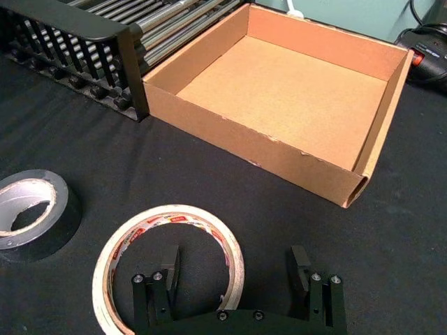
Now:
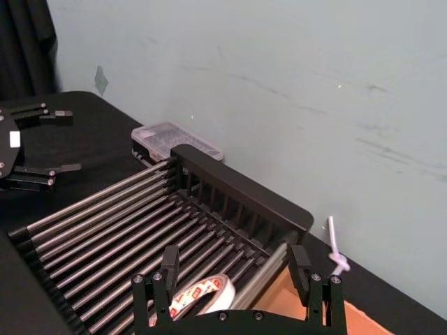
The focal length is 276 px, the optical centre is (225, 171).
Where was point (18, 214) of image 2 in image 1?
out of view
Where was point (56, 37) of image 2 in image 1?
out of view
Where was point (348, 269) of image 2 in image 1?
[302, 18]
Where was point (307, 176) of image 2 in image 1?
out of view
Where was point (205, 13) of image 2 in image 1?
out of view
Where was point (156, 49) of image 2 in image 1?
out of view
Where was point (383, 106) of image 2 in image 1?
out of view
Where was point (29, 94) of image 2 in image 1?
out of view
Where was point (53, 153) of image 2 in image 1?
out of view
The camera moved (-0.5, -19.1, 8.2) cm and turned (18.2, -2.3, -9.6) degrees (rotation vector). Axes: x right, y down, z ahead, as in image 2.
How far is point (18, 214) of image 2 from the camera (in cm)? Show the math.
Same point in image 1: out of view, so can't triangulate
Depth ≈ 37.3 cm
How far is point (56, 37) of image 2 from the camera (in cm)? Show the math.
Same point in image 1: out of view, so can't triangulate
Depth ≈ 82.0 cm
